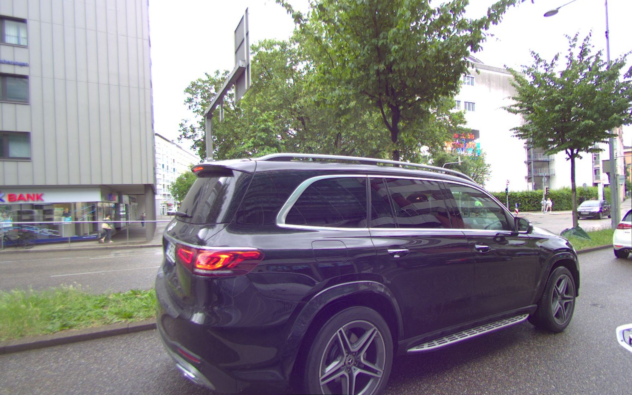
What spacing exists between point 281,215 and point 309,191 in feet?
0.84

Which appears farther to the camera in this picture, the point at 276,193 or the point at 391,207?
the point at 391,207

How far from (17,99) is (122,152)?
5.70 metres

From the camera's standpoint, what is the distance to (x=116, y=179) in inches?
793

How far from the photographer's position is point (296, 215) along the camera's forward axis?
221 cm

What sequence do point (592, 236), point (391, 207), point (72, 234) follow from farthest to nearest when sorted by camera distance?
point (72, 234), point (592, 236), point (391, 207)

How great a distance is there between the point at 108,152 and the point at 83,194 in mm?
2836

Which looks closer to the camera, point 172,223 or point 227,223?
point 227,223

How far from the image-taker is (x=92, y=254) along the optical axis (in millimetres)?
10168

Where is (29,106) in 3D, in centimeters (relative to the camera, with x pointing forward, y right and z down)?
(1830, -1630, -507)

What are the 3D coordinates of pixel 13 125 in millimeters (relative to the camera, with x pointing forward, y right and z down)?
(17959, -16865, -3982)

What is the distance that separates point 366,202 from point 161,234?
5.20 feet

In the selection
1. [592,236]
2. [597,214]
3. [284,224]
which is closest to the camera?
[284,224]

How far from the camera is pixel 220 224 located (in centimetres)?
196

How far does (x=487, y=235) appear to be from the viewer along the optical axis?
314 centimetres

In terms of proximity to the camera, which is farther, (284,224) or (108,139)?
(108,139)

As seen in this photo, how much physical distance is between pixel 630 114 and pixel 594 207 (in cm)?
1991

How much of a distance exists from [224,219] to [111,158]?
72.0ft

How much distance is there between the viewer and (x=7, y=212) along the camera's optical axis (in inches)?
739

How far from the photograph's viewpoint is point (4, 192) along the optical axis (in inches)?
713

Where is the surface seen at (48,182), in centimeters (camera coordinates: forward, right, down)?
(1903, -1587, -99)

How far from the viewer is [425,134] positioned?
82.4 feet

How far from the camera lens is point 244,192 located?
2.11 meters
